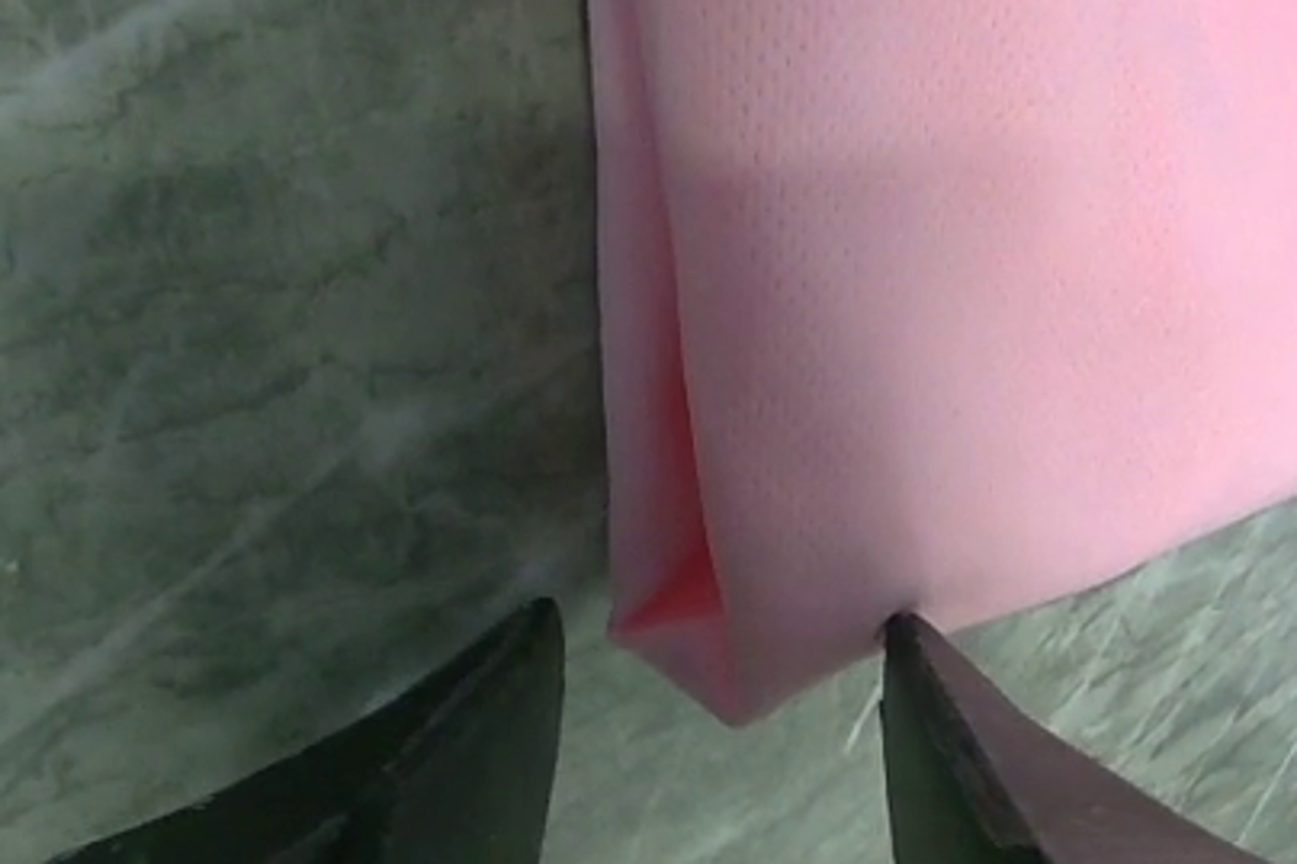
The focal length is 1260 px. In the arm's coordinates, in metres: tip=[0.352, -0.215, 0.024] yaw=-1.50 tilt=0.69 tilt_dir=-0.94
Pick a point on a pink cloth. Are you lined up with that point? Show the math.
Pink cloth: pixel (1131, 110)
Where the gripper would land if lowered straight down: (716, 639)
Offset right in the image ≈ 0.049 m
Offset up in the image ≈ 0.057 m
Image right, in the arm's axes = (cos(yaw), sin(yaw)) = (cos(-1.50), sin(-1.50)) = (0.071, -0.997)
Image up, in the arm's axes = (-sin(yaw), cos(yaw)) = (0.997, 0.071)
Move = offset right × image right + offset up × image up = 0.049 × (0.071, -0.997) + 0.057 × (0.997, 0.071) = (0.060, -0.045) m
Target = tip + move = (0.352, -0.215) + (0.060, -0.045) = (0.412, -0.260) m
Length of the move = √(0.060² + (-0.045)²) = 0.075 m
Lined up (within 0.02 m)? 0.075 ≥ 0.02, so no
